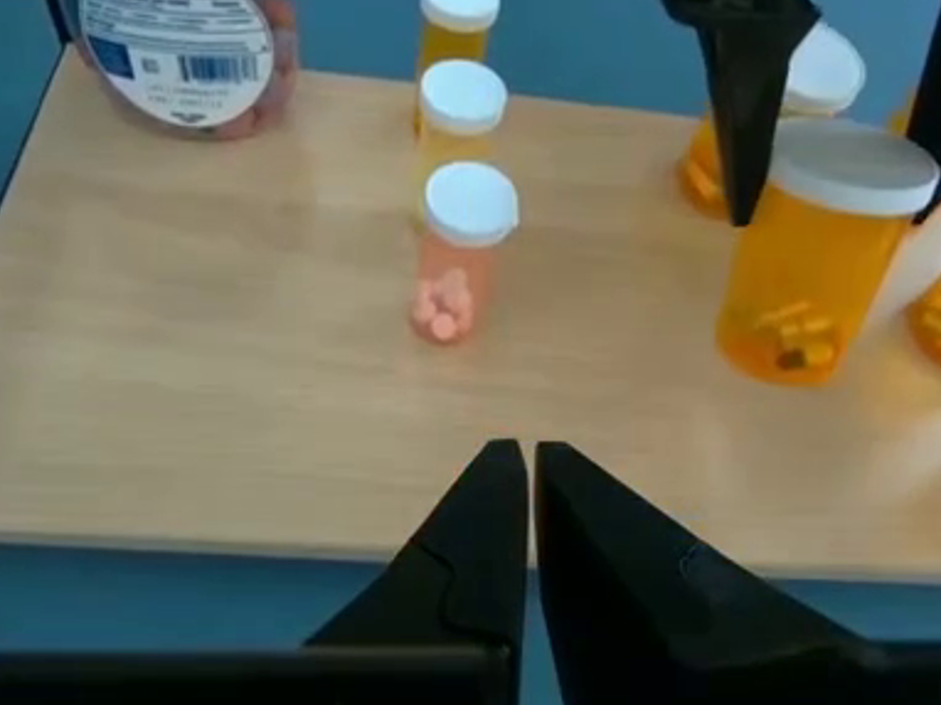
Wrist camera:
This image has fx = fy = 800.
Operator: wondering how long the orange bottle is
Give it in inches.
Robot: A ruler laid along the orange bottle would read about 3.1 inches.
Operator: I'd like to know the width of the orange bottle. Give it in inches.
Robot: The real width of the orange bottle is roughly 1.5 inches.
